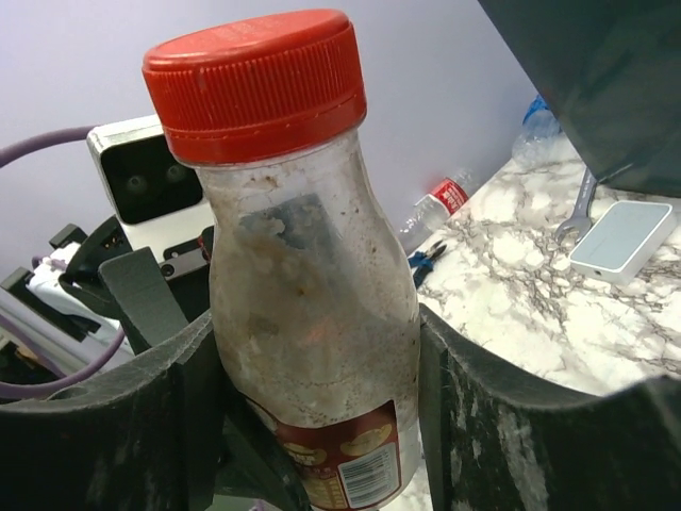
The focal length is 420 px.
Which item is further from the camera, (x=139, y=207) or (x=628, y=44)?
(x=628, y=44)

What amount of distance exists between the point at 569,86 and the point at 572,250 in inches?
7.81

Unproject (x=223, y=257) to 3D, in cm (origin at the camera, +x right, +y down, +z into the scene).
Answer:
(-2.8, 0.0, 9.6)

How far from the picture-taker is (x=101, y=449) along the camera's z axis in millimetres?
50

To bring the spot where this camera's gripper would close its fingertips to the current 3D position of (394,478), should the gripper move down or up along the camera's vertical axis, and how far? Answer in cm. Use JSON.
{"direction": "down", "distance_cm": 4.8}

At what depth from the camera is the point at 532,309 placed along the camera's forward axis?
1.663 ft

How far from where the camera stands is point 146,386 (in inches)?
3.06

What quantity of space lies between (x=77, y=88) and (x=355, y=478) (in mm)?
709

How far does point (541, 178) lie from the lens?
68.3 centimetres

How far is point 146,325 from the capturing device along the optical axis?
0.510ft

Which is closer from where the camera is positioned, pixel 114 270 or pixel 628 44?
pixel 114 270

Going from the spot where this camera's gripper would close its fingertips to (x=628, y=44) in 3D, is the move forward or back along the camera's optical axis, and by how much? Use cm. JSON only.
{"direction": "forward", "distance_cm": 21.2}

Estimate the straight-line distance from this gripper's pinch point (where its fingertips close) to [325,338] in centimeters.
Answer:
5.3

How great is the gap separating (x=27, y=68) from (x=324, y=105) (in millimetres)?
729

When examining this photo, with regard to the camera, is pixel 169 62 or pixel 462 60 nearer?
pixel 169 62

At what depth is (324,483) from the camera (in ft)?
0.397

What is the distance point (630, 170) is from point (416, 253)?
13.32 inches

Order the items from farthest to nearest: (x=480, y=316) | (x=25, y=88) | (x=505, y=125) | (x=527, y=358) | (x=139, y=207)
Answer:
(x=505, y=125)
(x=25, y=88)
(x=480, y=316)
(x=527, y=358)
(x=139, y=207)

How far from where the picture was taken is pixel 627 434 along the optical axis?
0.033 meters

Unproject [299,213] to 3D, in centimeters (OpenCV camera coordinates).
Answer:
(-0.9, -0.9, 8.6)

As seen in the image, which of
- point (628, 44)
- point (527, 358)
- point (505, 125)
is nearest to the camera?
point (628, 44)

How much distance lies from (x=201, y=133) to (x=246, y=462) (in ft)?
0.299

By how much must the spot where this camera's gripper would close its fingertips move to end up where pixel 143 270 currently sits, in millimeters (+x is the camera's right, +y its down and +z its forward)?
(-75, -15, 18)

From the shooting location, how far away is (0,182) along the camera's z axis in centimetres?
61.5

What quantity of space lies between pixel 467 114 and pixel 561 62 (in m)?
0.364

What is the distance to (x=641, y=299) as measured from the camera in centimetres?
42.0

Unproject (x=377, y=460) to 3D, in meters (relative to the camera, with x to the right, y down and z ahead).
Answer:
(0.010, 0.058, 0.120)
